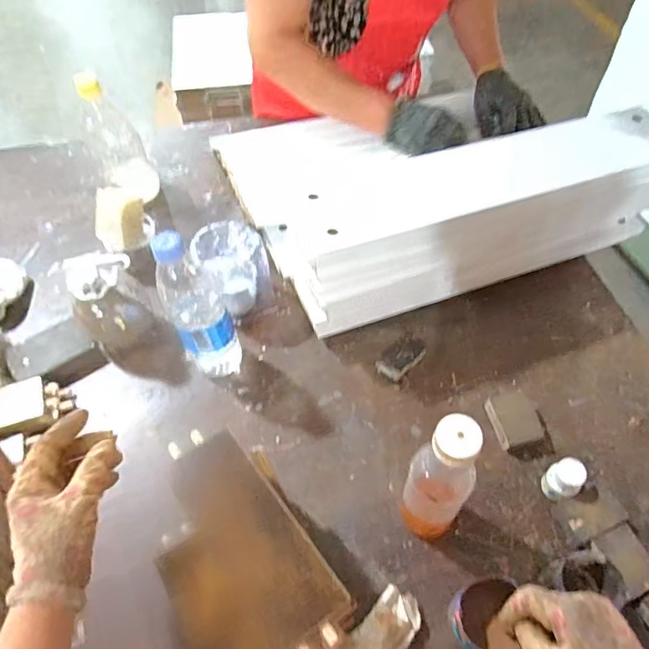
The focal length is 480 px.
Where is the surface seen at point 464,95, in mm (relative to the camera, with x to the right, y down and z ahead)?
(262, -411, 925)

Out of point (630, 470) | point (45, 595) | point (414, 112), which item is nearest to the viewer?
point (45, 595)

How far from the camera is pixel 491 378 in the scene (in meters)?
0.642

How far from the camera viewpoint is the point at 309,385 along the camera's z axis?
25.51 inches

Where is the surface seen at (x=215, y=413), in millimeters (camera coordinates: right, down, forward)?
(-137, 119, 628)

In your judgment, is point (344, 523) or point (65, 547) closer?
point (65, 547)

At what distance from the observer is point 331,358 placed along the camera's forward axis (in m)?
0.675

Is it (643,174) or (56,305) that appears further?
(56,305)

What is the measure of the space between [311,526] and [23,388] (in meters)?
0.396

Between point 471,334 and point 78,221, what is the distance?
0.650 meters

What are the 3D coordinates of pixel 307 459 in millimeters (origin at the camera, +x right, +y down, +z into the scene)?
(-19, 169, 580)

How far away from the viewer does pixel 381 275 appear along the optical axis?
638 millimetres

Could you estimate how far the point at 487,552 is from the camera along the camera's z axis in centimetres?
49.7

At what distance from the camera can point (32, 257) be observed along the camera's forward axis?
2.631 feet

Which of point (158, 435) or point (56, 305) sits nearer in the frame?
point (158, 435)

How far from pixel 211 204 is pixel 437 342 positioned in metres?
0.454

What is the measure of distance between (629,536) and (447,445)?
0.289 meters

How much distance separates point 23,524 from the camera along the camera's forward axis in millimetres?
369

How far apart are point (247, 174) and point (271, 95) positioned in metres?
0.231

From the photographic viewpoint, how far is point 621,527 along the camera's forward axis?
1.571 feet

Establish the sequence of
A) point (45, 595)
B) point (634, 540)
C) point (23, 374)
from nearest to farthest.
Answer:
point (45, 595)
point (634, 540)
point (23, 374)

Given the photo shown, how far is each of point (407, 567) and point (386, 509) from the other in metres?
0.068

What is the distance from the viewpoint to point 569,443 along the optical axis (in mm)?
575
